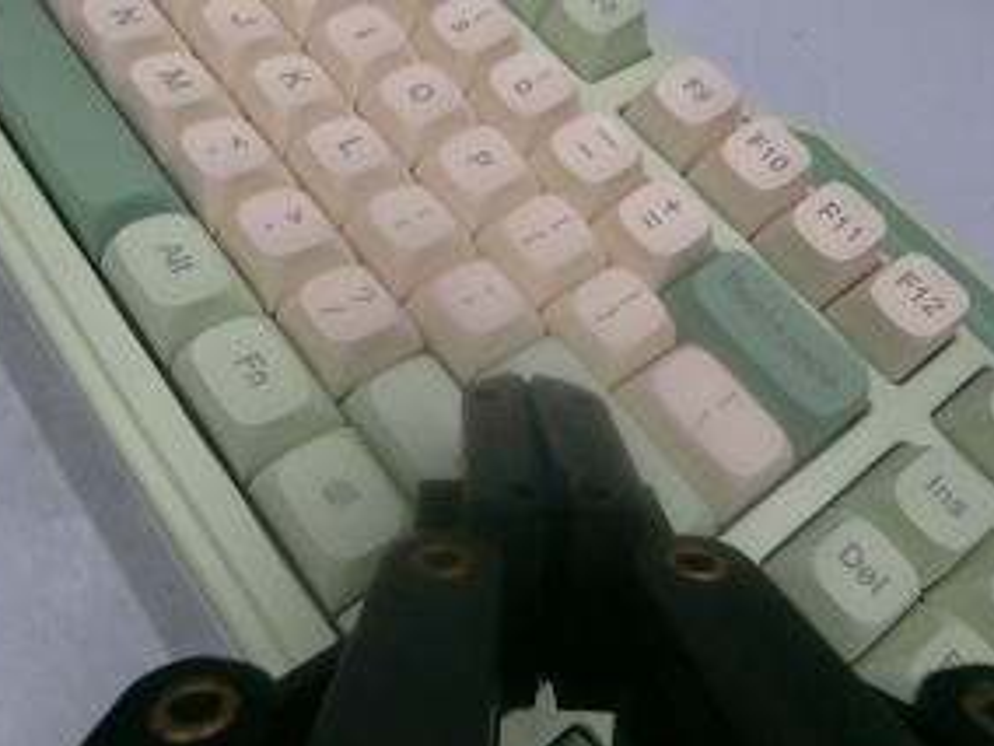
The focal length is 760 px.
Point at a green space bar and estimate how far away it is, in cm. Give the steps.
Location: (103, 180)
Edges: (11, 135), (92, 81)
Size in the image = sqrt((92 - 11)**2 + (135 - 81)**2) = 97 px
Actual size ~ 1.7 cm
Distance from the camera = focal length * actual size / size in the image = 760 * 1.7 / 97 = 13.3 cm
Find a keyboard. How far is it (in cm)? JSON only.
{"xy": [334, 204], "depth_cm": 13.2}
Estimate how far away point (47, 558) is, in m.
0.122
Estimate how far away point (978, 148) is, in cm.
22.5
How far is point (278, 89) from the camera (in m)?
0.139
